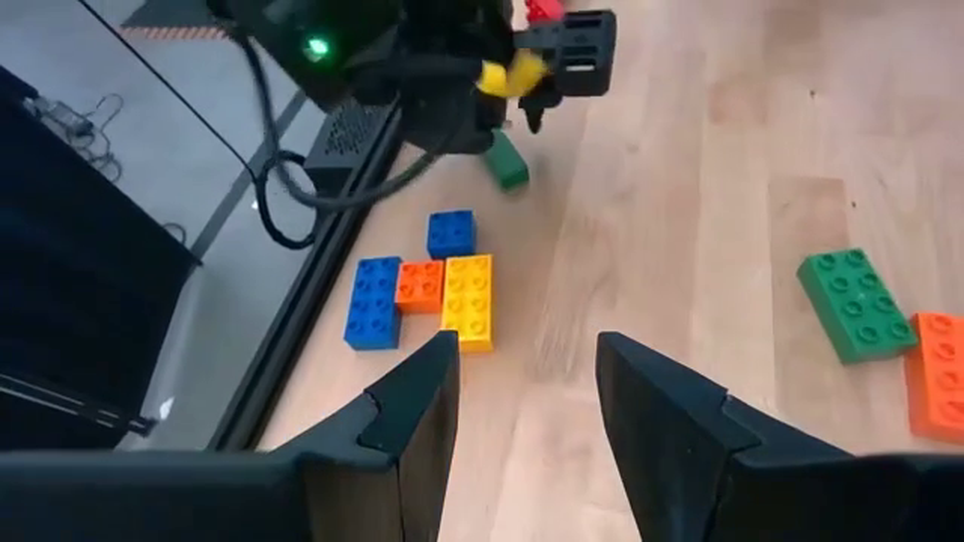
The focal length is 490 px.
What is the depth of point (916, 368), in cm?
25.7
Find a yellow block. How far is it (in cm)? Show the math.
Pixel: (467, 307)
Endpoints: (466, 256), (466, 351)
Size in the image = 351 − 256 = 95 px
Real size ≈ 6.6 cm
Depth = focal length × real size ÷ size in the image = 490 × 6.6 ÷ 95 = 34.0 cm
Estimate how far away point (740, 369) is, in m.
0.284
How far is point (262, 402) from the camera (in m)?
0.313
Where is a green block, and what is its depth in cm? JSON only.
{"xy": [503, 158], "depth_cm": 38.7}
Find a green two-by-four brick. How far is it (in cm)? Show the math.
Pixel: (865, 324)
Endpoints: (826, 254), (884, 358)
Size in the image = √((884 − 826)² + (358 − 254)²) = 119 px
Real size ≈ 6.5 cm
Depth = focal length × real size ÷ size in the image = 490 × 6.5 ÷ 119 = 26.8 cm
